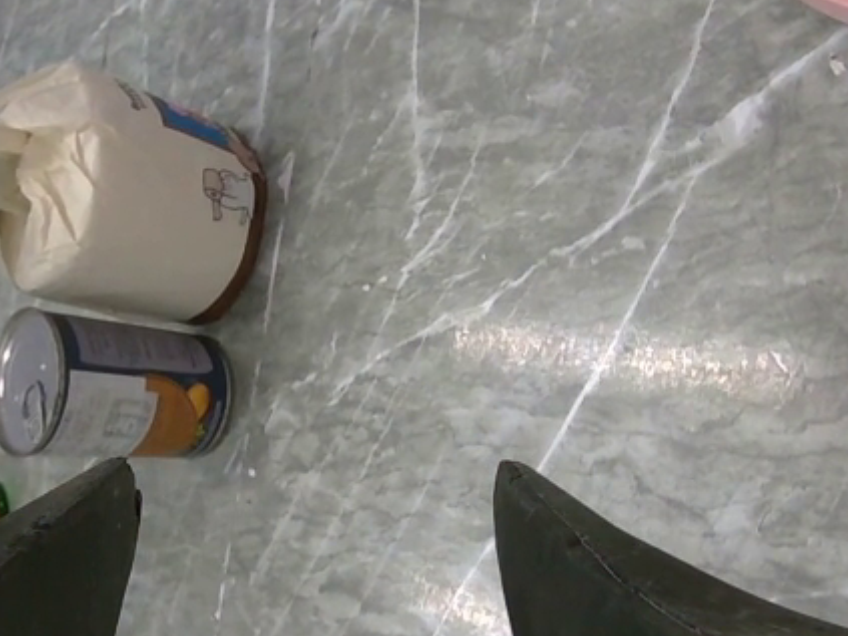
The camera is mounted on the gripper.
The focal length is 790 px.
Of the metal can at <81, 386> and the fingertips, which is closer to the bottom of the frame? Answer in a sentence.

The fingertips are nearer the bottom of the frame than the metal can at <81, 386>.

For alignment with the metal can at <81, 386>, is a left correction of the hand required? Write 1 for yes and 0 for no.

1

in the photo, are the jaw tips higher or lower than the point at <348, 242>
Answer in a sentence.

The jaw tips are lower in the photo.

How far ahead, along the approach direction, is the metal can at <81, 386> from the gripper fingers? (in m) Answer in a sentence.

That'd be 0.155 m.

